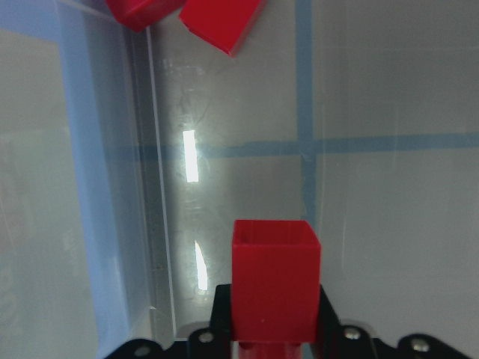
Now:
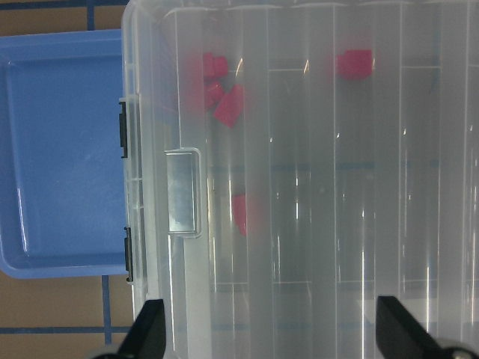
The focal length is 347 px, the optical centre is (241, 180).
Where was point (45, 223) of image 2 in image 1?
out of view
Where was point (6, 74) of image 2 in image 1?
out of view
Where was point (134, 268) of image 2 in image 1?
out of view
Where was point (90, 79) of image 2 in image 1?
out of view
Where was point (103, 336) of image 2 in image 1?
out of view
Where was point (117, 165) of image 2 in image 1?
out of view
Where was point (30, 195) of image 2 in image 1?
out of view
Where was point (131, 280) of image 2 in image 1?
out of view
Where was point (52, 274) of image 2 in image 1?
out of view
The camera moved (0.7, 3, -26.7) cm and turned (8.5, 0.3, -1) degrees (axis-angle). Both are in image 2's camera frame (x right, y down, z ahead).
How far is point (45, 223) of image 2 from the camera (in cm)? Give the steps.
Same point in image 1: out of view, so can't triangulate
Depth ≈ 50.3 cm
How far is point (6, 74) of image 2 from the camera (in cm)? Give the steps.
Same point in image 1: out of view, so can't triangulate
Depth ≈ 48.4 cm
